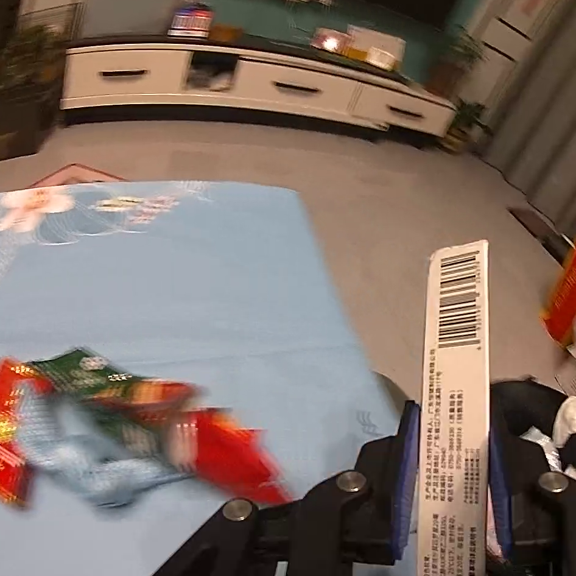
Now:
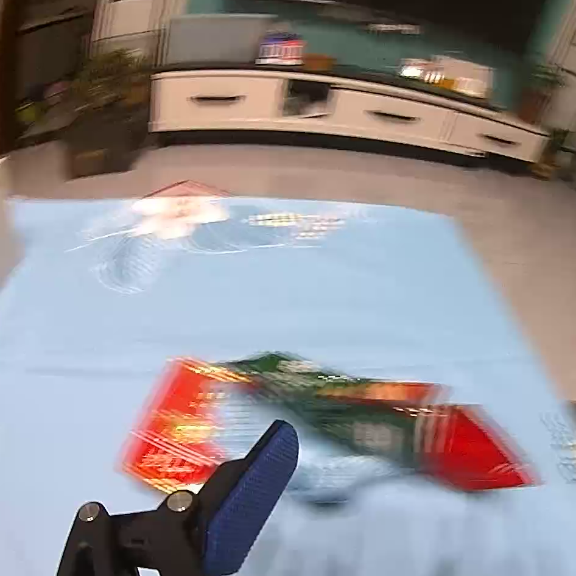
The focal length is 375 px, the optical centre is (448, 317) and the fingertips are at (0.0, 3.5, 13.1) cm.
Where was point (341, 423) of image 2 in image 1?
[112, 425]
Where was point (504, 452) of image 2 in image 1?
[253, 462]
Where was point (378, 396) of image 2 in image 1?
[133, 399]
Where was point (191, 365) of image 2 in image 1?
[11, 364]
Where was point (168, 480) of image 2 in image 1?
out of view
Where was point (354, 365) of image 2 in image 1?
[153, 358]
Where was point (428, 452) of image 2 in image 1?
[182, 458]
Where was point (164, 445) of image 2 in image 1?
out of view
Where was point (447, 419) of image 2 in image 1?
[195, 425]
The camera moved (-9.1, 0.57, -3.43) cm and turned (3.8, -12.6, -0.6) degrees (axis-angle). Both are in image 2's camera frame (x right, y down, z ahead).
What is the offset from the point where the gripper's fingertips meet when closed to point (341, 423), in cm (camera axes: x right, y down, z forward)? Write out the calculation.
Match in image 1: (112, 425)
Lens distortion: too large to triangulate
Estimated depth: about 19.9 cm
Right of the camera: about -6.0 cm
Down from the camera: about 6.0 cm
Offset = (right, down, depth) - fingertips = (-6.0, 6.0, 19.9) - (0.0, 3.5, 13.1) = (-6.0, 2.5, 6.8) cm
If I closed now, would that point be between the fingertips? no
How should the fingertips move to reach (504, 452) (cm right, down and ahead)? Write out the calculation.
Match in image 1: (253, 462)
Lens distortion: too large to triangulate
Estimated depth: about 19.9 cm
Right of the camera: about 3.1 cm
Down from the camera: about 7.5 cm
Offset = (right, down, depth) - fingertips = (3.1, 7.5, 19.9) - (0.0, 3.5, 13.1) = (3.1, 4.0, 6.8) cm
If I closed now, would that point be between the fingertips? no
